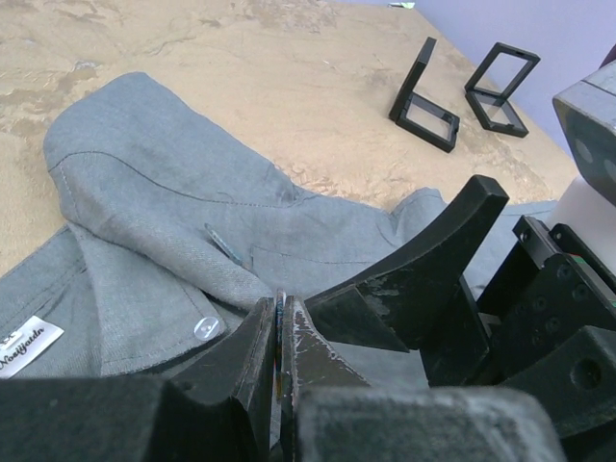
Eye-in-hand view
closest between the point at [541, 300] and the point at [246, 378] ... point at [246, 378]
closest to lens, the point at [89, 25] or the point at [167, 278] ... point at [167, 278]
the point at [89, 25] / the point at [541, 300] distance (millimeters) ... 426
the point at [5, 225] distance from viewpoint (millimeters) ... 241
